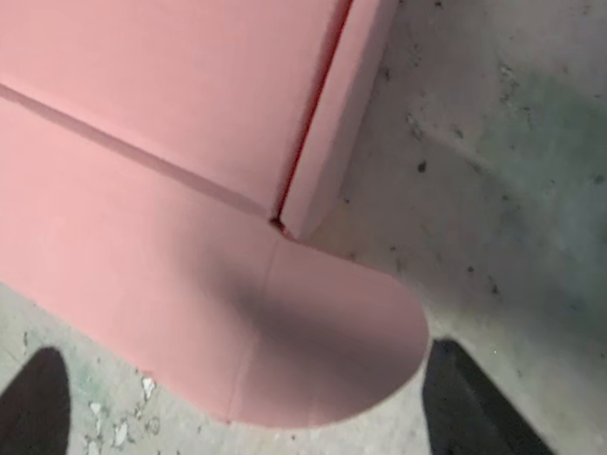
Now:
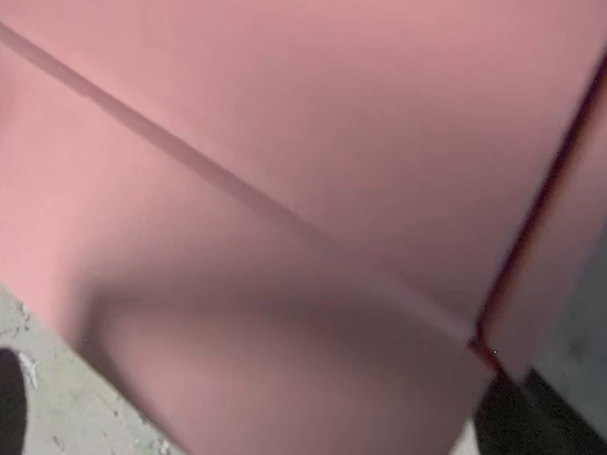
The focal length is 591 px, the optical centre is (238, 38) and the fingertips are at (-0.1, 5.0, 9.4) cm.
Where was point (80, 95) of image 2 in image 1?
[9, 101]
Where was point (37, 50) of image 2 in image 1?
out of view
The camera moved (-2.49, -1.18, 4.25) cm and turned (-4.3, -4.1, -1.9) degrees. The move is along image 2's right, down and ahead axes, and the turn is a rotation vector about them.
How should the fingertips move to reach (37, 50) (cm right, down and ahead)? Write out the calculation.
Match in image 1: out of view, so can't triangulate
Estimated depth ≈ 10.8 cm
Right of the camera = (x - centre x) × depth / focal length = (37 - 238) × 10.8 / 591 = -3.7 cm
Down from the camera = (y - centre y) × depth / focal length = (50 - 38) × 10.8 / 591 = 0.2 cm
From the fingertips = (right, down, depth) - fingertips = (-3.7, 0.2, 10.8) - (-0.1, 5.0, 9.4) = (-3.6, -4.8, 1.4) cm
Between the fingers? no
